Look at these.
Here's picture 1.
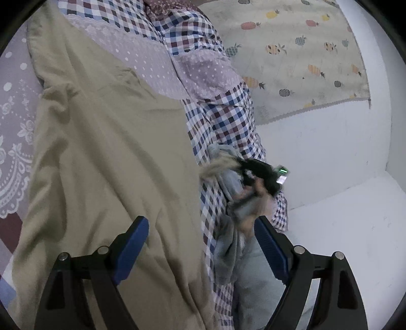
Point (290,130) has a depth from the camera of 111.2 cm.
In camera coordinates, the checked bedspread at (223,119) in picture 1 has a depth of 66.4 cm.
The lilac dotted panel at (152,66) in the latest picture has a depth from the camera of 32.0 cm.
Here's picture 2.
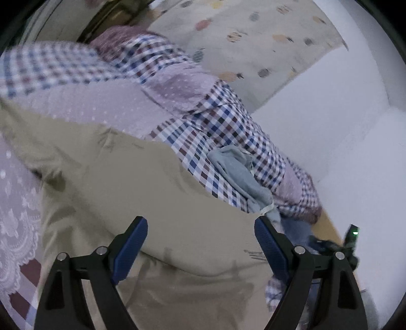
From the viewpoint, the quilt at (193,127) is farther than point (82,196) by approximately 49.8 cm.
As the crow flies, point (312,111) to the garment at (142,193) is 145.9 cm.
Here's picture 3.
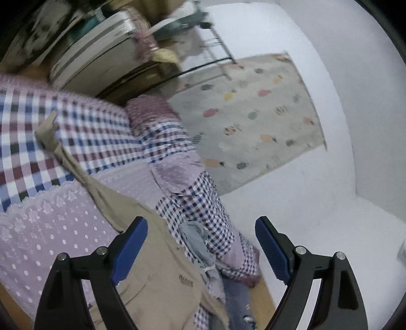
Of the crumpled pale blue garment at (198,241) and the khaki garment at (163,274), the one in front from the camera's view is the khaki garment.
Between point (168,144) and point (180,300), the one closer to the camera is point (180,300).
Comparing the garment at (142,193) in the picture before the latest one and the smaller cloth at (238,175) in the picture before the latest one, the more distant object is the smaller cloth.
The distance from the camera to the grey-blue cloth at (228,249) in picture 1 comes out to 40.7 cm.
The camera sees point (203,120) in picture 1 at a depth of 61.2 cm.
